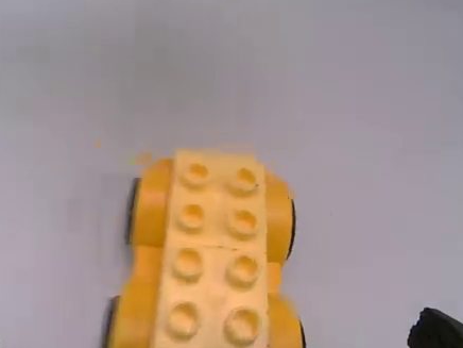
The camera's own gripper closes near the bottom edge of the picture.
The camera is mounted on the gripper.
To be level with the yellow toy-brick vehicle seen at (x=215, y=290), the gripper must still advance 0.8 inches.
